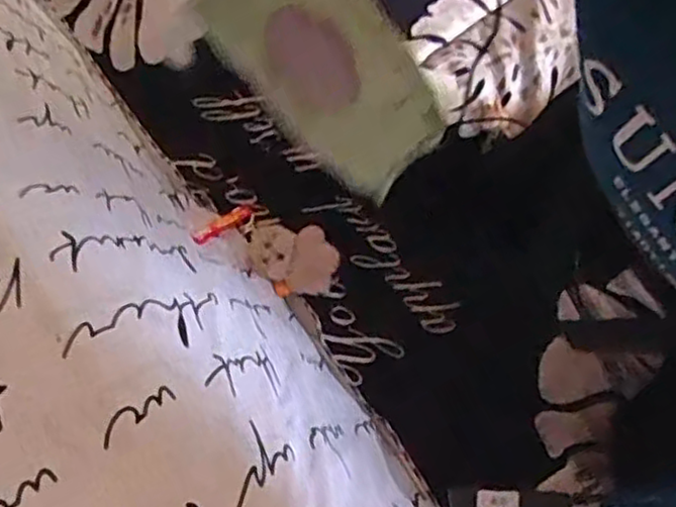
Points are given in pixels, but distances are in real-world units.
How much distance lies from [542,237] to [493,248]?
6.1 cm

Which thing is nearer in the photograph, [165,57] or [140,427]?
[140,427]

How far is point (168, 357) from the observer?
527 mm

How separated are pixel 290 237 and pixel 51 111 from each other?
0.995 ft

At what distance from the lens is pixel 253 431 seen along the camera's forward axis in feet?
1.725

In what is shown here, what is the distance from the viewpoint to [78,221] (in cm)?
57.9

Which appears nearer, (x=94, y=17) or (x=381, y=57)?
(x=381, y=57)

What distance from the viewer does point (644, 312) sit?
890 millimetres

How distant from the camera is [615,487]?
82.5 centimetres

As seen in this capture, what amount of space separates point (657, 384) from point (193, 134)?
70.7cm

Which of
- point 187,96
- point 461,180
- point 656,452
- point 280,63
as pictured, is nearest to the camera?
point 280,63

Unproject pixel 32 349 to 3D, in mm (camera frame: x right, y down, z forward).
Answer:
(-214, 68, 487)

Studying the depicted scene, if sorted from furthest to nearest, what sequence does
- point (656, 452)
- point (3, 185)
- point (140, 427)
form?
point (656, 452) > point (3, 185) > point (140, 427)

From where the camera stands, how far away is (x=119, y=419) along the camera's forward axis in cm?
47.6

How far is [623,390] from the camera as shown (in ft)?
2.880

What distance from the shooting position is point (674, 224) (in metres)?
0.337

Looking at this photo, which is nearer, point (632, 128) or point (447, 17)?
point (632, 128)

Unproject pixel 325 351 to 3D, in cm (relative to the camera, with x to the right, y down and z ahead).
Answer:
(-1.5, 11.6, 84.1)

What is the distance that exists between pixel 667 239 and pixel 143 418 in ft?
1.117

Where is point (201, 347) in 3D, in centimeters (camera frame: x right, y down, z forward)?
(-10.9, 7.5, 56.2)

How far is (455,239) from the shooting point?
90.7 cm

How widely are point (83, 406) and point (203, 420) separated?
0.275ft

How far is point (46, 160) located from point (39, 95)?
0.132m
